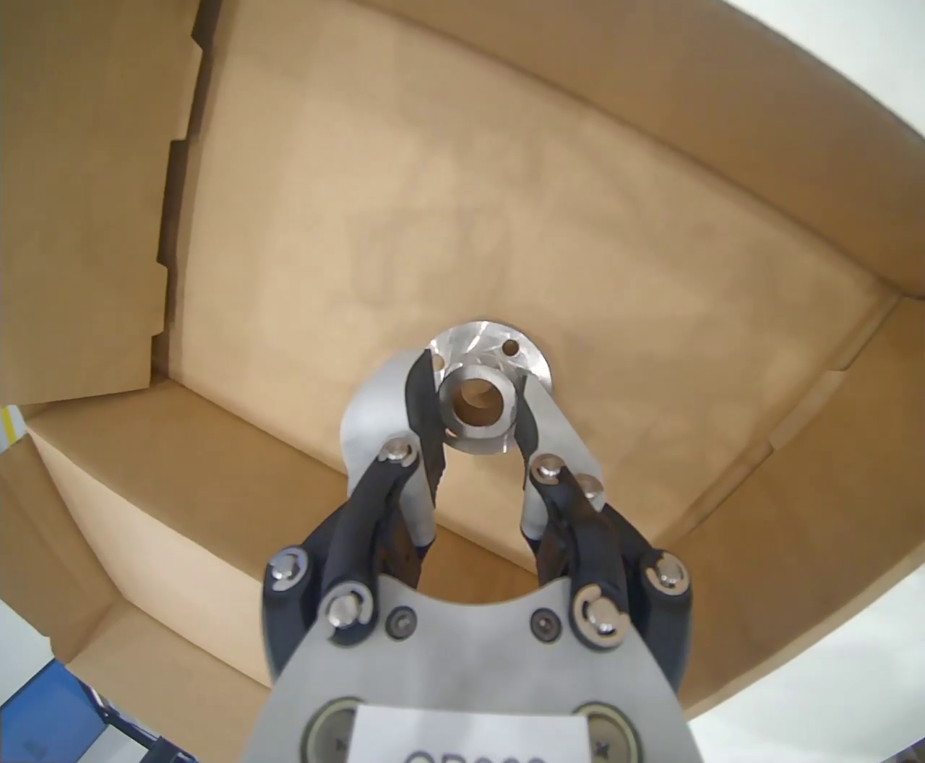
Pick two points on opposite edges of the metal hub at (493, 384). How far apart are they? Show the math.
Physical size ≈ 5.4 cm
Edges: (482, 321), (506, 449)
Apparent size = sqrt((506 - 482)^2 + (449 - 321)^2) = 130 px
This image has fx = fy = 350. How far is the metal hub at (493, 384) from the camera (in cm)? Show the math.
Distance from the camera = focal length * physical size / apparent size = 350 * 5.4 / 130 = 14.5 cm
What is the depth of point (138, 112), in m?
0.13
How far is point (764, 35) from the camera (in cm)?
6.7
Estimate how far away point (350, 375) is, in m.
0.17
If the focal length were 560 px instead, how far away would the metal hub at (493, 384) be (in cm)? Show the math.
Distance from the camera = focal length * physical size / apparent size = 560 * 5.4 / 130 = 23.3 cm
